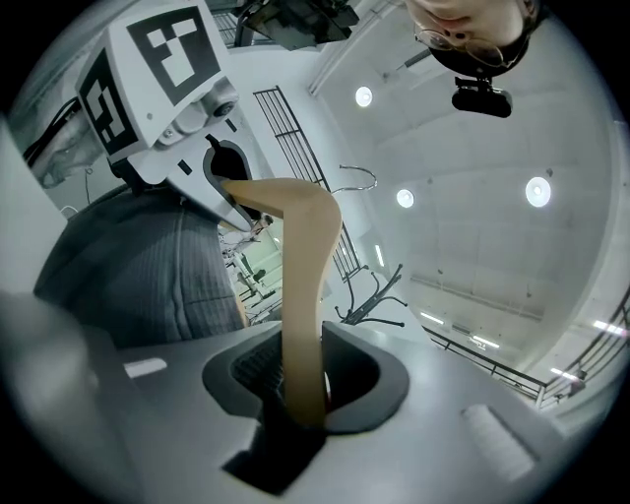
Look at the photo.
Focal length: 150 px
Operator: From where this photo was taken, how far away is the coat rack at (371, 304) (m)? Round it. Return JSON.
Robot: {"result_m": 0.72}
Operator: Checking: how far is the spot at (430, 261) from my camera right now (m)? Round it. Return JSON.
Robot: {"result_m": 4.45}
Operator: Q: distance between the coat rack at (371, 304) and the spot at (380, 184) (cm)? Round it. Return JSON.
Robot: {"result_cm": 486}
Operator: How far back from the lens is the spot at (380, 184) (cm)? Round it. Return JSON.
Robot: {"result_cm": 446}
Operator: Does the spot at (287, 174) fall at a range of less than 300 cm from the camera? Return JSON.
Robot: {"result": false}
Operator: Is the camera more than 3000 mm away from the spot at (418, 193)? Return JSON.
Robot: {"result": true}
